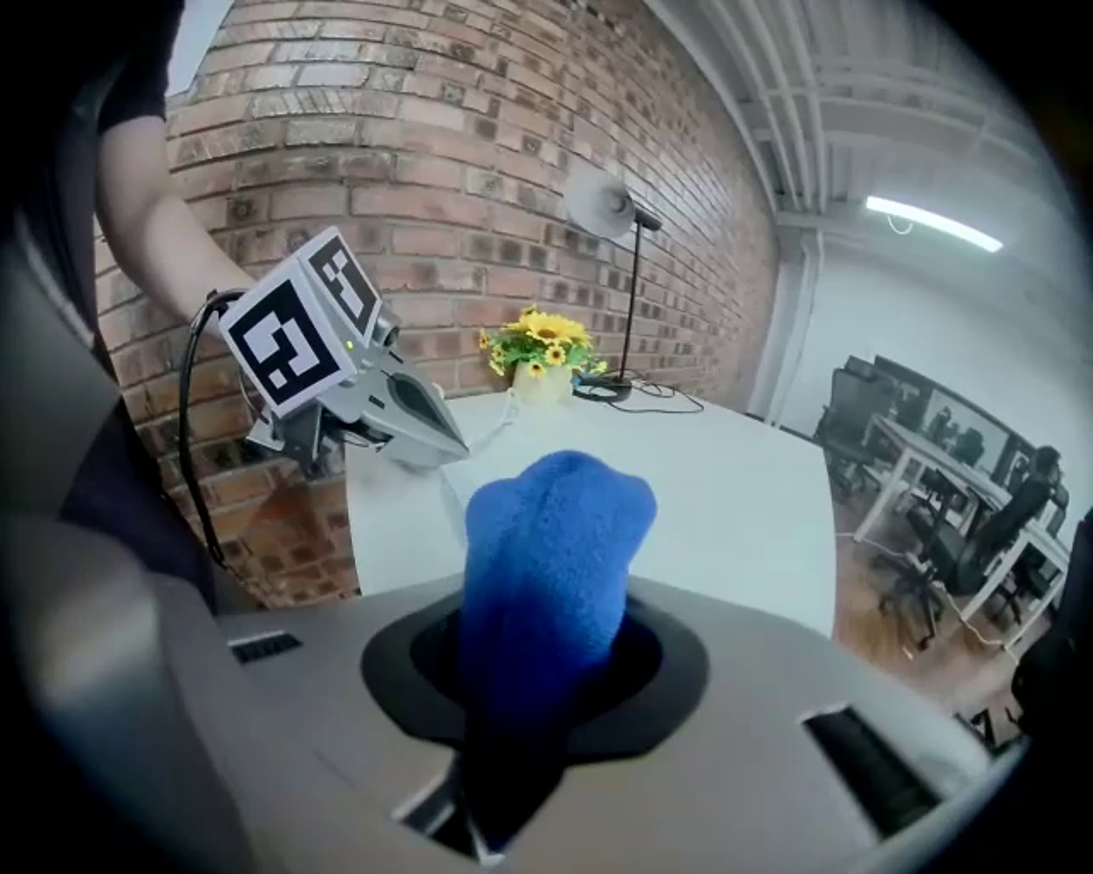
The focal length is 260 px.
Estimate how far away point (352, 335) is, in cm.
11.1
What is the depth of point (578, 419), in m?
0.448
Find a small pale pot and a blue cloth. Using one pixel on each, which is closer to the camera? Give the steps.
Small pale pot: pixel (552, 386), depth ≈ 48.6 cm
Blue cloth: pixel (555, 535), depth ≈ 6.9 cm
Compare the depths: 6.9 < 48.6
Answer: blue cloth
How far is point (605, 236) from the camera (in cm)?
45.7
